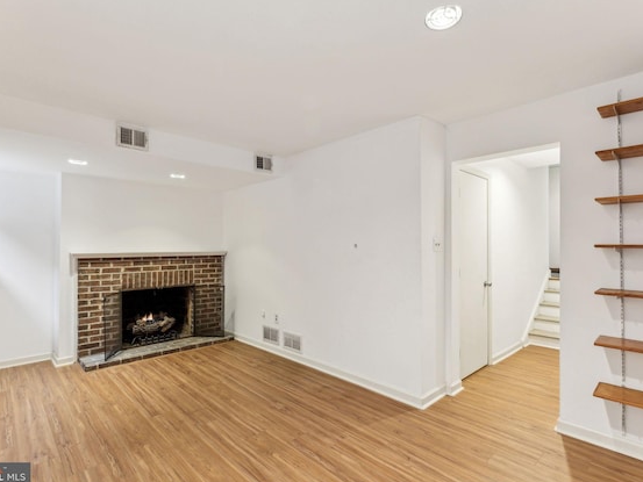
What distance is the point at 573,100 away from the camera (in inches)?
105

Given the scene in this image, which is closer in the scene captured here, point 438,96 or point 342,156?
point 438,96

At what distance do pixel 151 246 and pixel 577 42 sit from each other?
16.9 ft

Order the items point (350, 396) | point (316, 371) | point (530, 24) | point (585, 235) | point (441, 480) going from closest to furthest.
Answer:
1. point (530, 24)
2. point (441, 480)
3. point (585, 235)
4. point (350, 396)
5. point (316, 371)

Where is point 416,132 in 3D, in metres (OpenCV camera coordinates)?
(0.86, -0.97, 3.19)

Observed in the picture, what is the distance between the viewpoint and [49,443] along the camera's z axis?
262cm

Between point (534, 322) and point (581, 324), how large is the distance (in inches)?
113

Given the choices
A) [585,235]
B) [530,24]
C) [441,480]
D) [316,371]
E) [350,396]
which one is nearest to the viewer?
[530,24]

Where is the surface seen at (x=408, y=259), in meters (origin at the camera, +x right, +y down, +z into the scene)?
(0.81, 0.17, 3.28)

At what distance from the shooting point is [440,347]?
3.39 metres

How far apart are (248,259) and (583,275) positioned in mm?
4048

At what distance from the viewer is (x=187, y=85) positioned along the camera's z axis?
2.54 meters

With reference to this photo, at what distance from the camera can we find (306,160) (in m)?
4.33

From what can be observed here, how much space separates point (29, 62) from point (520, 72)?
314cm

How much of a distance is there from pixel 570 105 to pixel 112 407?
4.57 m

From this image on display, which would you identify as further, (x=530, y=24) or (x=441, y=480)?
(x=441, y=480)

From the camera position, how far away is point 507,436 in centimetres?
269

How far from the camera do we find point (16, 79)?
2404 millimetres

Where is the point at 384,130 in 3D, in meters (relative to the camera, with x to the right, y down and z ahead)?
(0.61, -1.07, 3.46)

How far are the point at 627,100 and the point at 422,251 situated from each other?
5.76ft

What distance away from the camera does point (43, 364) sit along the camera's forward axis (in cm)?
435

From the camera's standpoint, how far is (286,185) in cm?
463

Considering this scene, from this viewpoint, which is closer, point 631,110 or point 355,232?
point 631,110
